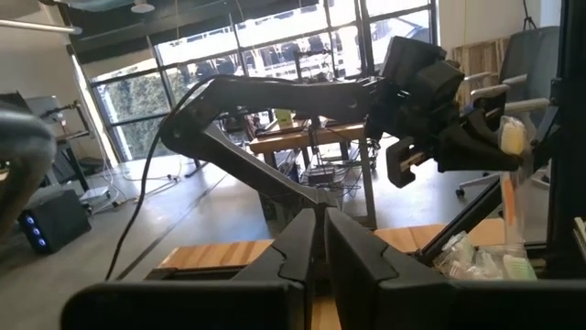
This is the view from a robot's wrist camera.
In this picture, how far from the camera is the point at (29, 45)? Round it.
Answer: 4.2 meters.
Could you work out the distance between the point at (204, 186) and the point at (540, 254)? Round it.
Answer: 3.8 meters.
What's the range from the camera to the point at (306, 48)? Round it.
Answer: 4.1 meters.
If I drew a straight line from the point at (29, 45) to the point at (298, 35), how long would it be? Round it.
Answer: 3.8 meters.
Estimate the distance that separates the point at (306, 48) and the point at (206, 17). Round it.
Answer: 1.5 meters.
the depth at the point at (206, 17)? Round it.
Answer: 4.2 meters.
